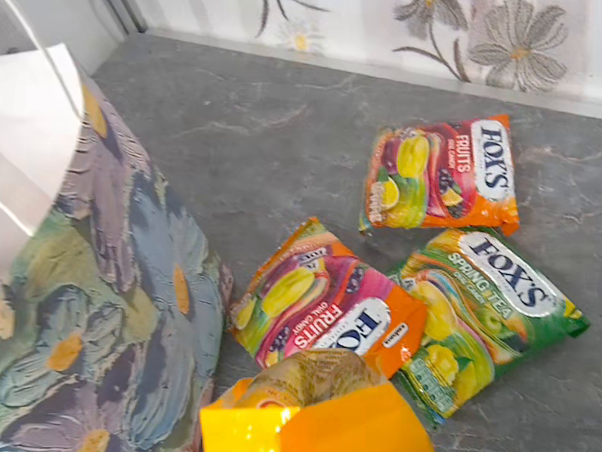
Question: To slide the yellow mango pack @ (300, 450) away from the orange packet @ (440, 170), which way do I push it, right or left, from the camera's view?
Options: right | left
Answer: left

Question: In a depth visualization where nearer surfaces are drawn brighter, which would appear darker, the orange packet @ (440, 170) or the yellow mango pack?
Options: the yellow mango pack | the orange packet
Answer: the orange packet

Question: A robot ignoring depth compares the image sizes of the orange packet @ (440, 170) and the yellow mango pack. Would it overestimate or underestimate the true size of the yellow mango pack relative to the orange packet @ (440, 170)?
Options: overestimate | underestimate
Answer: overestimate

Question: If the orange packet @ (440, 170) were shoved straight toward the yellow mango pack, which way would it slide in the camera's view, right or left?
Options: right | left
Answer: left

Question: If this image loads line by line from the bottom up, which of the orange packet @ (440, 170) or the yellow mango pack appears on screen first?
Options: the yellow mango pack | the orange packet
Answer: the yellow mango pack

